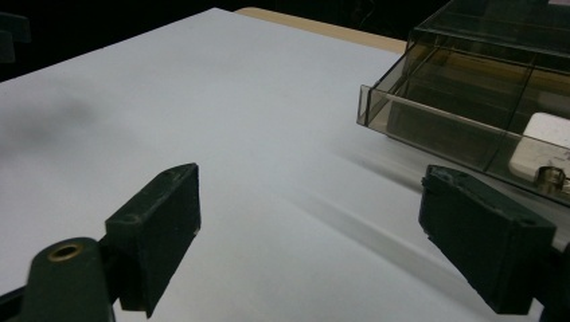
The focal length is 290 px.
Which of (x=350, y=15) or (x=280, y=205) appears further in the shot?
(x=350, y=15)

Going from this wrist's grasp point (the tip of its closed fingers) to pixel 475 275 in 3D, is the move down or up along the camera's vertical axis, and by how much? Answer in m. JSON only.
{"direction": "down", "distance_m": 0.023}

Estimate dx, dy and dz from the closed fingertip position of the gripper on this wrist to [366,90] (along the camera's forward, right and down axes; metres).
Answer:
(0.063, 0.040, -0.049)

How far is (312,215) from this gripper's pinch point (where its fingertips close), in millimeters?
117

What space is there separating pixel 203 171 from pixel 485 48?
0.788 ft

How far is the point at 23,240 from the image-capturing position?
0.218 meters

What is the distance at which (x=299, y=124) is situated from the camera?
307mm

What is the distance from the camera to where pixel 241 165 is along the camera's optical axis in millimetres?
266

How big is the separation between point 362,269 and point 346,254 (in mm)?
14

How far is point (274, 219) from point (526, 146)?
0.157 metres

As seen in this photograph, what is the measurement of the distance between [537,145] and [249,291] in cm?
17.4

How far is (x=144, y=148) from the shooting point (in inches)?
11.42

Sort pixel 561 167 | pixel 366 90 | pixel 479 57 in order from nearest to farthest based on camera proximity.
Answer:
pixel 561 167
pixel 366 90
pixel 479 57

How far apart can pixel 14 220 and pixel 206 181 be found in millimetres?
152

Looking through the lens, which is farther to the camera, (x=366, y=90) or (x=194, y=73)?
(x=194, y=73)

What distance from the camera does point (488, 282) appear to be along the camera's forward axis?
0.071m

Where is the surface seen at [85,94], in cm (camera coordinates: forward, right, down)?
(37.3, -25.6, -8.5)

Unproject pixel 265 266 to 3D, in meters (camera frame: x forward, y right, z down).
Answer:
(0.196, -0.013, 0.071)

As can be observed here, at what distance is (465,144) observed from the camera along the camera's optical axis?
158mm

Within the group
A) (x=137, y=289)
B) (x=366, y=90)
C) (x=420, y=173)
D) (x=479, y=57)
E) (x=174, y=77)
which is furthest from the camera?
(x=174, y=77)

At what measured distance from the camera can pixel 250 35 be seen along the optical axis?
48.9 cm

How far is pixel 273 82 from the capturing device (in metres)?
0.372

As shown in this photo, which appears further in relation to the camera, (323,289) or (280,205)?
(280,205)

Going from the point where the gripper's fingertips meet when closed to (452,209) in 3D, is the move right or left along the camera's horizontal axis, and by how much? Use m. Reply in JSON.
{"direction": "right", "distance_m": 0.040}

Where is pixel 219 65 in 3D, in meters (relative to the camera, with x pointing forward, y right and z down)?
(0.415, -0.092, -0.136)

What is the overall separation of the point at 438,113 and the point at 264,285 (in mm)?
145

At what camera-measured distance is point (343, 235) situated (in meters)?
0.210
